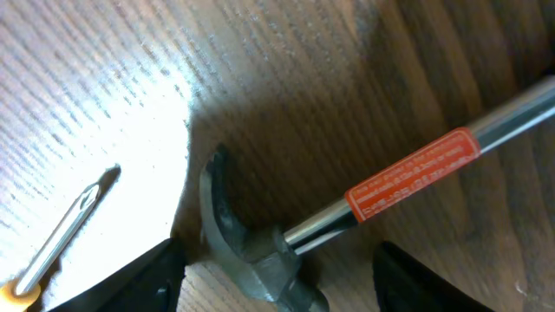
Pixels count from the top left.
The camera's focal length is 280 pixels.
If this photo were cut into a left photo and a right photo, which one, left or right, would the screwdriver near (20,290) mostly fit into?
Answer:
left
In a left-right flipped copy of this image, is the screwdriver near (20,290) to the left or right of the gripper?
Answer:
right
